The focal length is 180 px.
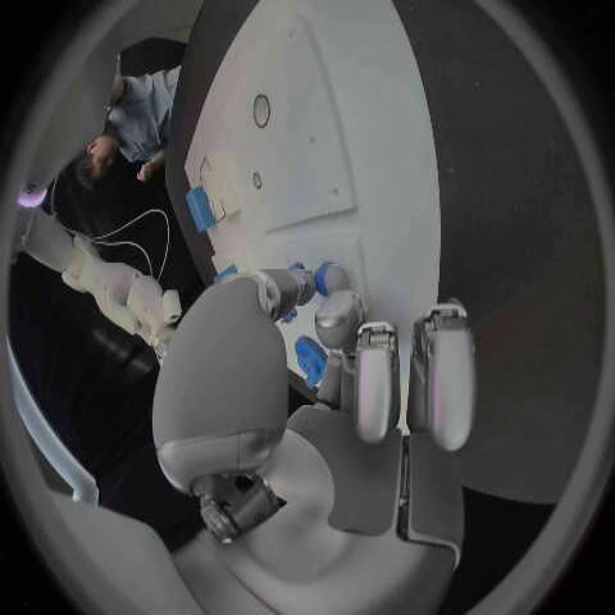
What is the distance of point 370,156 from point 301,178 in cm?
5.0

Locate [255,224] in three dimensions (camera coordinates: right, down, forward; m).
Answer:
(-0.061, -0.075, 0.182)

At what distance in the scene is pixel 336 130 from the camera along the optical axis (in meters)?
0.081

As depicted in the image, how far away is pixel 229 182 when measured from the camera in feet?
0.567

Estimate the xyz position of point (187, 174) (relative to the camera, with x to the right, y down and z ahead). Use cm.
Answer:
(-24.3, -21.2, 25.6)

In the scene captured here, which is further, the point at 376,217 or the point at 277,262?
the point at 277,262

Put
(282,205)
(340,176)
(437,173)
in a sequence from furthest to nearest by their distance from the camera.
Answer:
(282,205)
(340,176)
(437,173)

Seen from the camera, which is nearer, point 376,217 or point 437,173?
point 437,173

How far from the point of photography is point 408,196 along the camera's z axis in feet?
0.264

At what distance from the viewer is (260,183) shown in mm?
140

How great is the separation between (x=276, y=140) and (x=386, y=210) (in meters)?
0.091

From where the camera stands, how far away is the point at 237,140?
0.130 m

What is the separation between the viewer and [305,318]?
210mm

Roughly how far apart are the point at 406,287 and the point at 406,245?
2.4 centimetres

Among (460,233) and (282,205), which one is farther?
(282,205)

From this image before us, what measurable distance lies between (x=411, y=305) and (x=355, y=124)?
9.9 cm

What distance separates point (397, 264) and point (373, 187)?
1.65 inches

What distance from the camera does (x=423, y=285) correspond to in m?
0.098

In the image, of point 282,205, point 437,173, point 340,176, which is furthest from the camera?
point 282,205

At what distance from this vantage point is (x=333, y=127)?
0.264 ft

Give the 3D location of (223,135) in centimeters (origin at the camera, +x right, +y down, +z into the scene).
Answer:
(-9.5, -15.2, 14.0)

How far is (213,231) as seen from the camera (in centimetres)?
28.3
